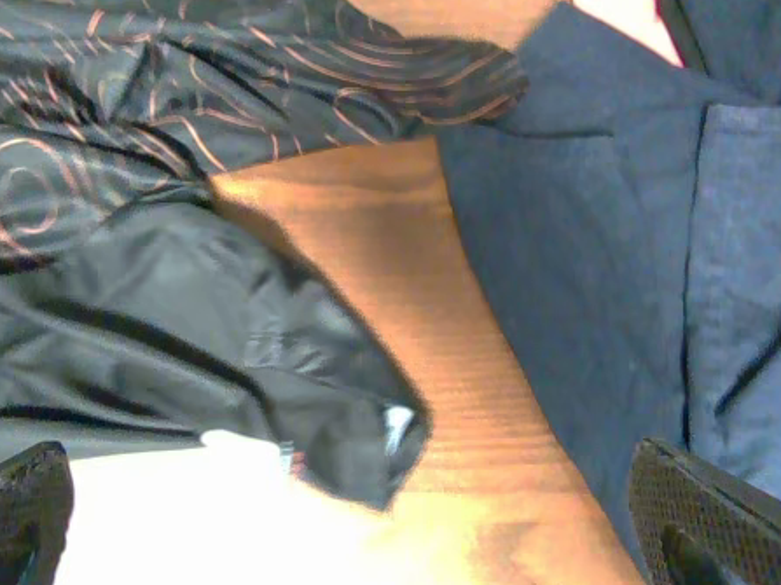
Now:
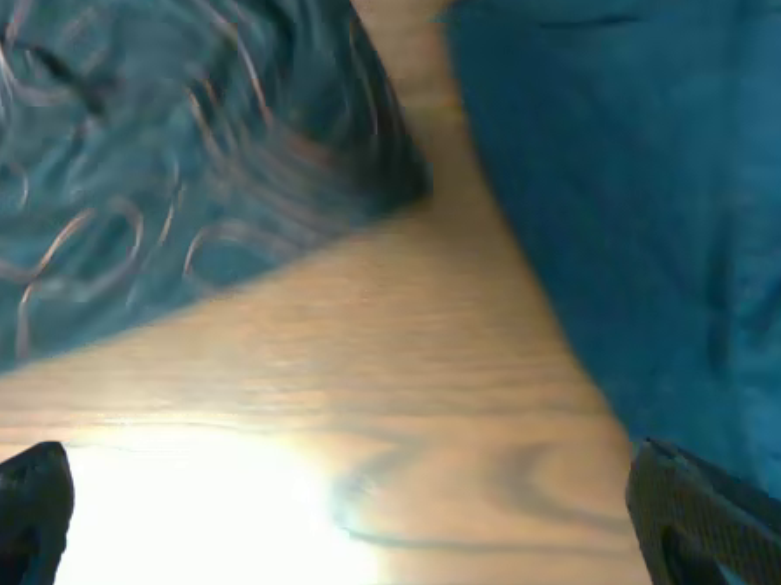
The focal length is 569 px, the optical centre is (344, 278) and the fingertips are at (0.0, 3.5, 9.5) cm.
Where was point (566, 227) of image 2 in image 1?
[547, 316]
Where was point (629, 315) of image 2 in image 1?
[606, 399]
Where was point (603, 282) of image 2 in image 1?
[581, 367]
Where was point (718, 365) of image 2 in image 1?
[689, 449]
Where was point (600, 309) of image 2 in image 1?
[578, 393]
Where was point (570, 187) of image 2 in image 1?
[549, 279]
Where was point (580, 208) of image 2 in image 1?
[559, 298]
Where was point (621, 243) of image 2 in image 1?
[597, 332]
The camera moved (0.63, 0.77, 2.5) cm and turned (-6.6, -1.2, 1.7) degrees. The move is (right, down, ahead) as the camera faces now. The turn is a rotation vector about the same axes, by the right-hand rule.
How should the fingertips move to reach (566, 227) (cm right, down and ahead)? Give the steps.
In image 1: (547, 316)
Lens distortion: small
Corrected for the turn = (547, 316) rotated by (6.6, 1.2, -1.7) degrees = (561, 244)
Parallax in y = 244 − 227 = 17 px
Pixels from centre = 244 − 278 = -34 px
Depth = (focal length × move down − pixels from centre × move ahead) / parallax = (569 × 0.77 − (-34) × 2.5) / 17 = (438.13 − (-85)) / 17 = 523.13 / 17 = 30.8 cm
Right of the camera = (x − centre x) × depth / focal length = (566 − 344) × 30.8 / 569 = 12.0 cm
Down from the camera = (y − centre y) × depth / focal length = (227 − 278) × 30.8 / 569 = -2.8 cm
From the fingertips = (right, down, depth) − fingertips = (12.0, -2.8, 30.8) − (0.0, 3.5, 9.5) = (12.0, -6.3, 21.3) cm
Between the fingers? no
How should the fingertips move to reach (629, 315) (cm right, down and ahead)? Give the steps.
In image 1: (606, 399)
Lens distortion: small, but the point shifts too little to triangulate reliably
Estimated depth ≈ 30.0 cm
Right of the camera ≈ 15.2 cm
Down from the camera ≈ 1.9 cm
From the fingertips = (right, down, depth) − fingertips = (15.2, 1.9, 30.0) − (0.0, 3.5, 9.5) = (15.2, -1.6, 20.5) cm
Between the fingers? no
